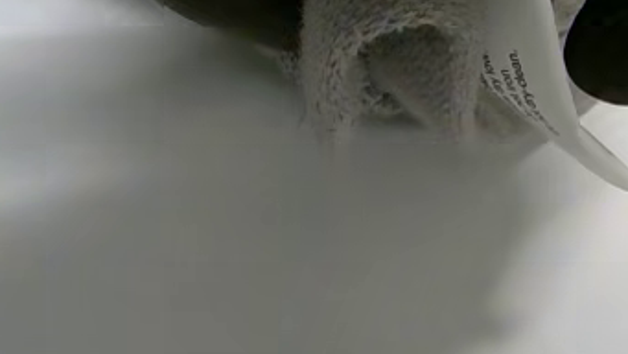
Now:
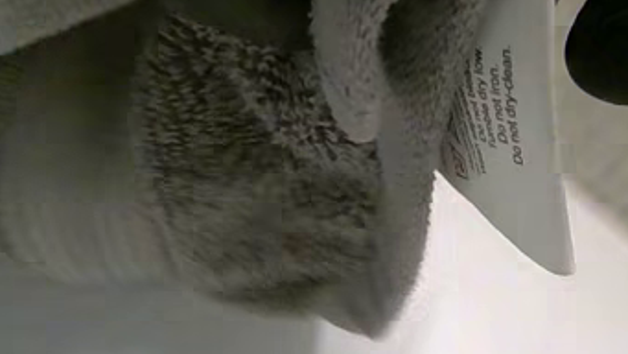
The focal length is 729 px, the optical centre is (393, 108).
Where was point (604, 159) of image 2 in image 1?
out of view
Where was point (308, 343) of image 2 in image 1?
out of view
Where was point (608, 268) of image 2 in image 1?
out of view
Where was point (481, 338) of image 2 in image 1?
out of view
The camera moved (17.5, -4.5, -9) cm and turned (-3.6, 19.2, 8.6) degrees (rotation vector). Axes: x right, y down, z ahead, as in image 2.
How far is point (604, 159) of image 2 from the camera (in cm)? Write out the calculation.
Same point in image 1: out of view, so can't triangulate
Depth by eye ≈ 69.0 cm
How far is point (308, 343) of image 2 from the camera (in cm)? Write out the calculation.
Same point in image 1: out of view, so can't triangulate
Depth by eye ≈ 35.4 cm
